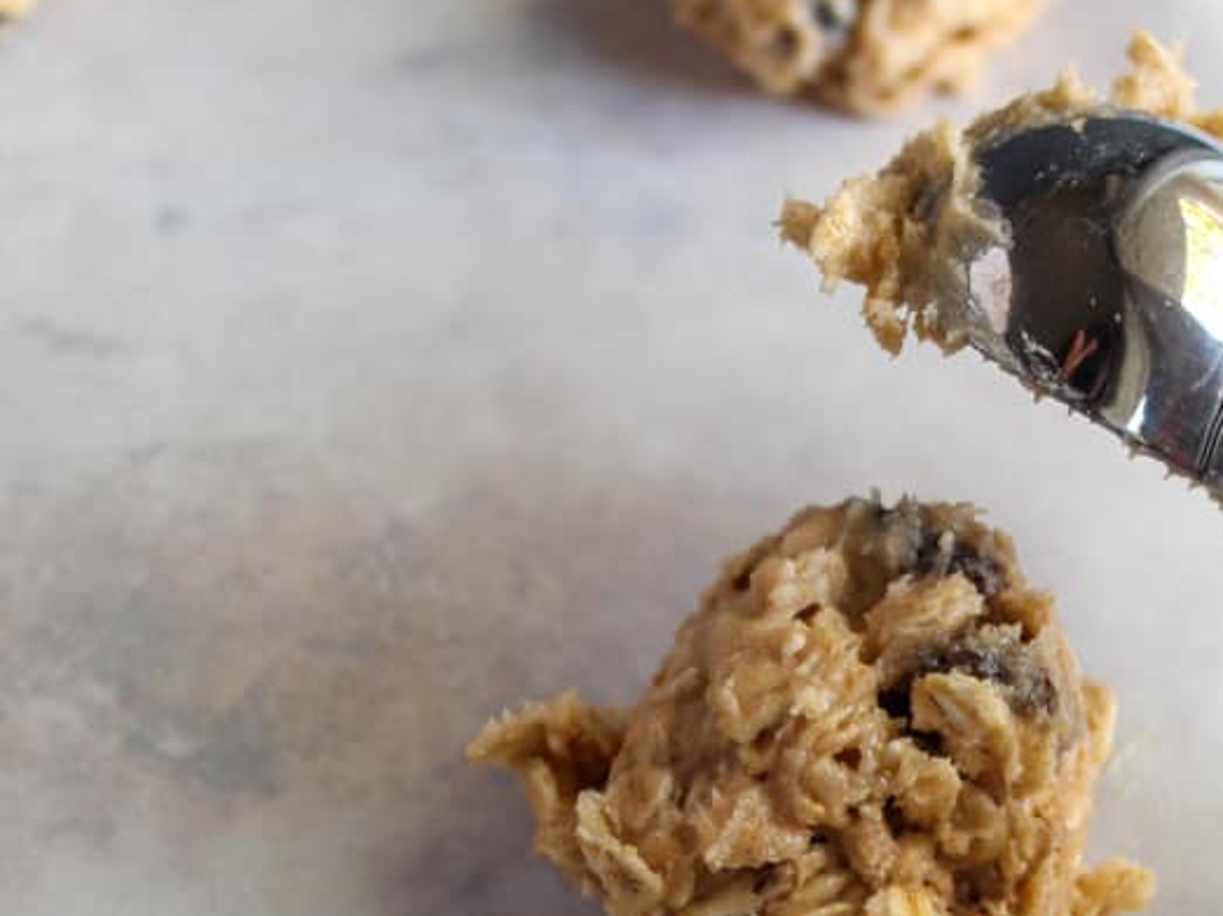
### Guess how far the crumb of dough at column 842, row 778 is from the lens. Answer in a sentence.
The distance from the camera to the crumb of dough at column 842, row 778 is 337 millimeters.

